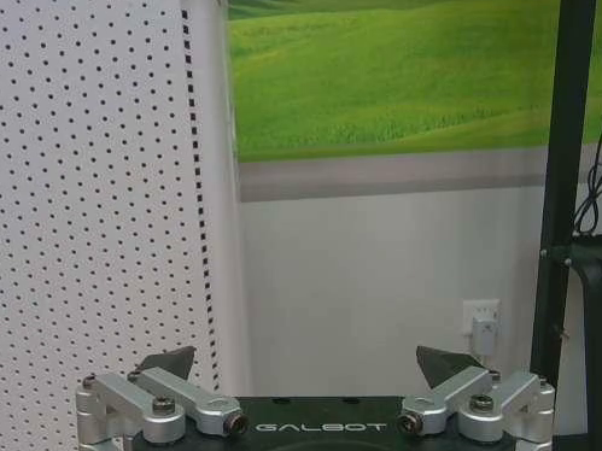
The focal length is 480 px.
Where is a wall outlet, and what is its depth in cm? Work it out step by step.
Pixel: (474, 309)
Edges: (462, 317), (498, 317)
Size in pixels = 498 - 462 = 36 px
Actual size ≈ 8.1 cm
Distance from the camera = focal length · actual size / size in pixels = 480 · 8.1 / 36 = 108.0 cm
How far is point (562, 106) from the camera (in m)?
0.859
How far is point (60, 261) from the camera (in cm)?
51.0
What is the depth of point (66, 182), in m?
0.488
